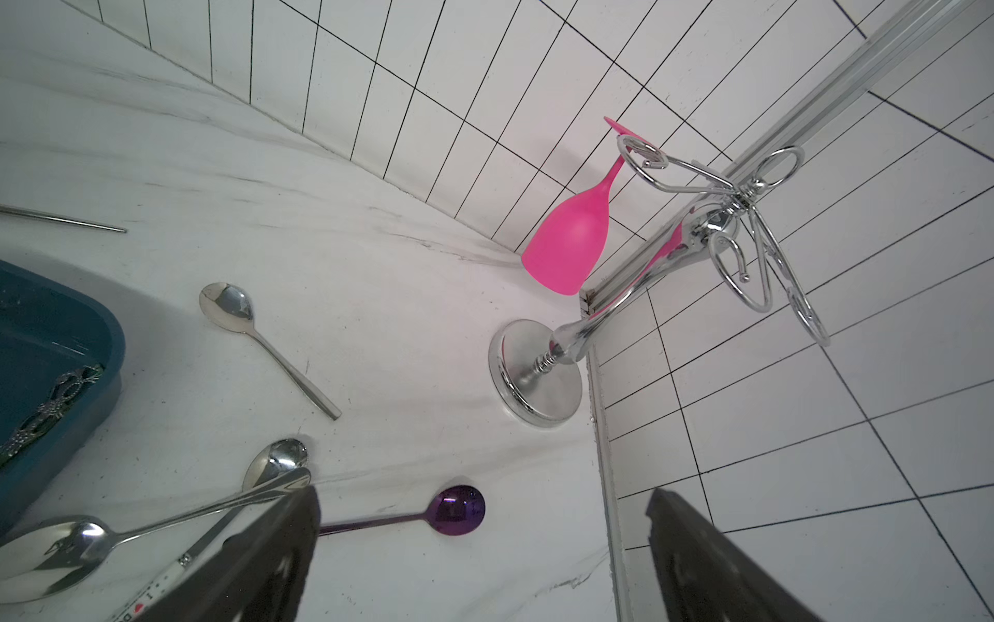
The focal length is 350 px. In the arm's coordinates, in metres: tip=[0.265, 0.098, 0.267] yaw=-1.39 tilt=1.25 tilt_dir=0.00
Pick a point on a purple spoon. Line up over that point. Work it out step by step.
Purple spoon: pixel (453, 514)
Spot straight below the gripper: (323, 598)
Offset right in the picture ≈ 0.094 m
Offset up in the picture ≈ 0.060 m
Picture right, in the arm's axes = (cos(yaw), sin(yaw)) = (cos(-1.39), sin(-1.39)) = (0.180, -0.984)
Picture up, in the arm's axes = (-sin(yaw), cos(yaw)) = (0.984, 0.180)
Move = offset right × picture right + offset up × picture up = 0.094 × (0.180, -0.984) + 0.060 × (0.984, 0.180) = (0.076, -0.082) m
New position = tip + move = (0.265, 0.098) + (0.076, -0.082) = (0.341, 0.016) m
Length of the move = √(0.076² + (-0.082)²) = 0.112 m
Lined up to begin with (within 0.02 m)? 0.112 ≥ 0.02, so no
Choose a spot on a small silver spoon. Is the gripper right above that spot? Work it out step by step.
Small silver spoon: pixel (225, 305)
Spot straight below the gripper: (323, 598)
Offset right in the picture ≈ -0.152 m
Offset up in the picture ≈ 0.194 m
Picture right, in the arm's axes = (cos(yaw), sin(yaw)) = (cos(-1.39), sin(-1.39)) = (0.180, -0.984)
Picture up, in the arm's axes = (-sin(yaw), cos(yaw)) = (0.984, 0.180)
Move = offset right × picture right + offset up × picture up = -0.152 × (0.180, -0.984) + 0.194 × (0.984, 0.180) = (0.164, 0.184) m
New position = tip + move = (0.265, 0.098) + (0.164, 0.184) = (0.429, 0.282) m
Length of the move = √(0.164² + 0.184²) = 0.246 m
Lined up (within 0.02 m)? 0.246 ≥ 0.02, so no
